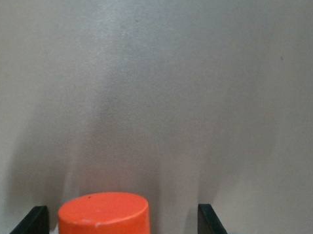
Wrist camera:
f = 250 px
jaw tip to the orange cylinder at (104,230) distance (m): 0.051
